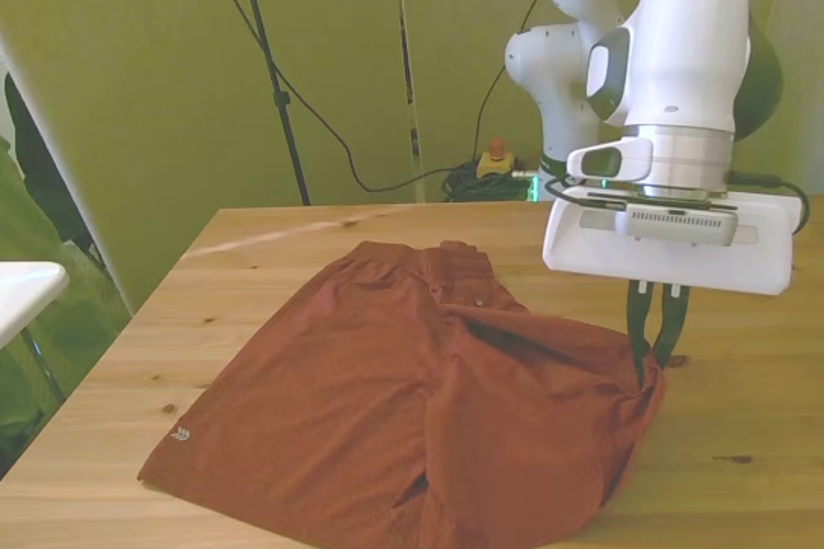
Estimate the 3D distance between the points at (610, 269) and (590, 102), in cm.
16.0
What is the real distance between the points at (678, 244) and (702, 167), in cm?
6.8
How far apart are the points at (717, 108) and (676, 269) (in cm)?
13.1
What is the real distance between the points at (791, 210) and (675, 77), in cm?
14.5
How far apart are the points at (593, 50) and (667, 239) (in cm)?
19.2
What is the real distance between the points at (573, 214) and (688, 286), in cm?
11.3
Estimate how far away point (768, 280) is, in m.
0.472
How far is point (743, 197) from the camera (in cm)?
48.1
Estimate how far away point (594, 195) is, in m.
0.483
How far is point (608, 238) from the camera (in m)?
0.495
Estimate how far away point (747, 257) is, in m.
0.473
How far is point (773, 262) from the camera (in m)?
0.469
